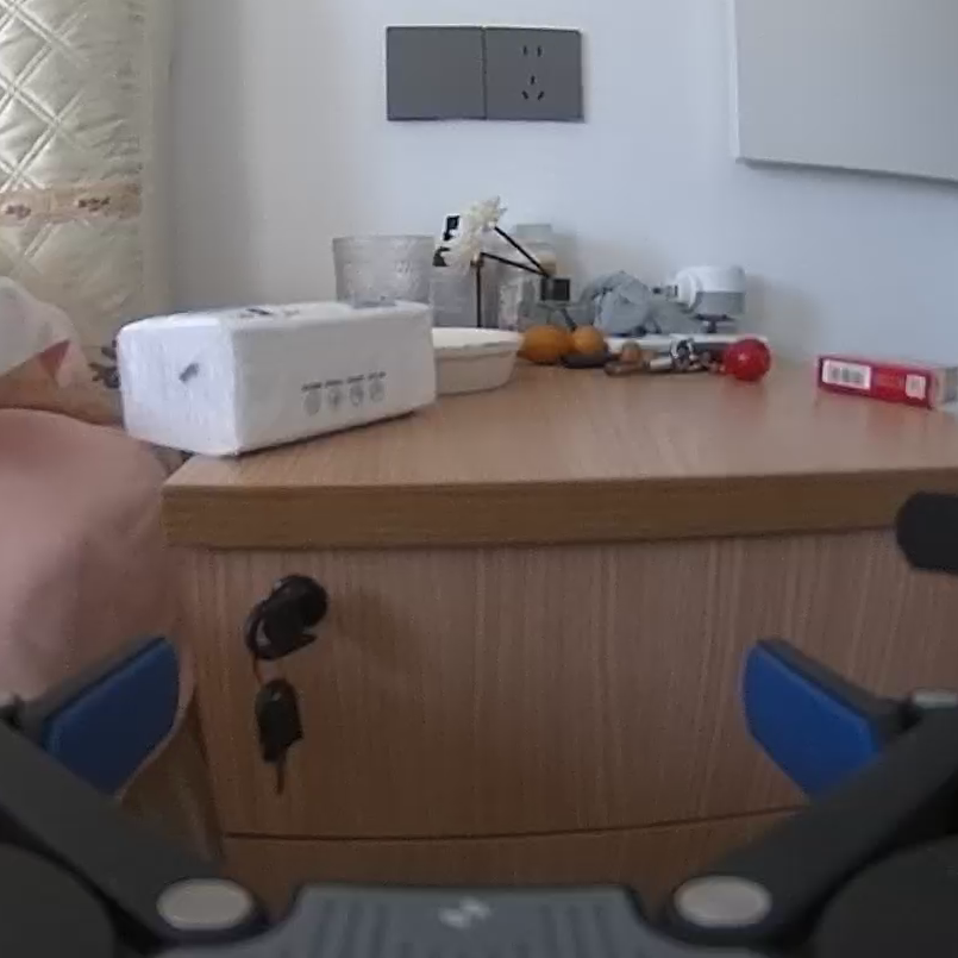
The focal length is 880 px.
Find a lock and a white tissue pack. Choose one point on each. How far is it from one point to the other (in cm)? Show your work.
Lock: pixel (283, 619), depth ≈ 31.8 cm
White tissue pack: pixel (277, 375), depth ≈ 36.8 cm
Offset across the image ≈ 9.5 cm
Depth offset = 36.8 - 31.8 = 5.0 cm
Straight-line distance = √(offset across the image² + depth offset²) = √(9.5² + 5.0²) = 10.7 cm
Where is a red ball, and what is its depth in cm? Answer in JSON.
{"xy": [747, 359], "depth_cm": 56.1}
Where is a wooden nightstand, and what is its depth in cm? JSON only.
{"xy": [599, 470], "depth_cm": 33.8}
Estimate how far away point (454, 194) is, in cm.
74.8
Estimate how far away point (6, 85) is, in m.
0.560
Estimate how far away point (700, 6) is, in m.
0.725
